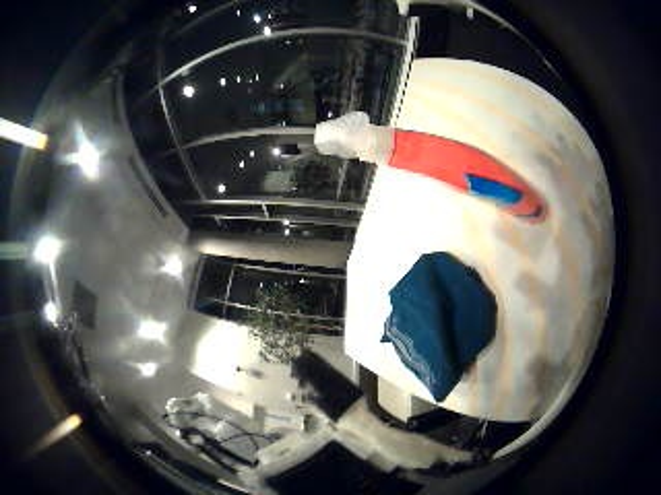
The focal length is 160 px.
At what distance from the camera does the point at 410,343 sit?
0.251 metres

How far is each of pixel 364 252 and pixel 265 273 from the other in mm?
3751

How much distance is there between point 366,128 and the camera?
10.0 centimetres

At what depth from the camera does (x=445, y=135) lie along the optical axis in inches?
11.04

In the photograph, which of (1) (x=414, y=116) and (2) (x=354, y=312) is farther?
(2) (x=354, y=312)

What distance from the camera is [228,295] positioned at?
3588mm

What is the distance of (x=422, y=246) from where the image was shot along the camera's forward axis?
0.401 meters

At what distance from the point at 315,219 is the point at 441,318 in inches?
119.76

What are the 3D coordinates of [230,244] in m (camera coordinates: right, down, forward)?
(-2.204, 0.007, 3.157)

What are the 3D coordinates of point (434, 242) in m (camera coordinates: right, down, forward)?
(0.264, -0.004, 0.345)

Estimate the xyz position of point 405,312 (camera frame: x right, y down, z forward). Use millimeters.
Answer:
(150, 134, 272)

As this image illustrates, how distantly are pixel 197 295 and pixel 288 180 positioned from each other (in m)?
4.105

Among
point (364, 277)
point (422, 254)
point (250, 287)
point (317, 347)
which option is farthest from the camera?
point (250, 287)

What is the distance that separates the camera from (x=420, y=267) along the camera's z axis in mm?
295

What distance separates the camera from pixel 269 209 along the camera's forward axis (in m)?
3.109

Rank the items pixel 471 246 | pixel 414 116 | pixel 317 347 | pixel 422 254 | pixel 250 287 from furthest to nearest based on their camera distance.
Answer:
1. pixel 250 287
2. pixel 317 347
3. pixel 414 116
4. pixel 422 254
5. pixel 471 246

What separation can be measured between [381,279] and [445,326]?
0.512m

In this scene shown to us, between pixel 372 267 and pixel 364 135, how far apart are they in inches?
31.77

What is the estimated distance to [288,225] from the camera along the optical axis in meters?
3.880

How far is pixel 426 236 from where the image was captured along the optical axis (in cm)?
38.3

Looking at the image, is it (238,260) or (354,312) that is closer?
(354,312)

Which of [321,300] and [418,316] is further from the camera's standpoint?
[321,300]

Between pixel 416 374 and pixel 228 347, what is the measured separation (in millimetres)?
3973
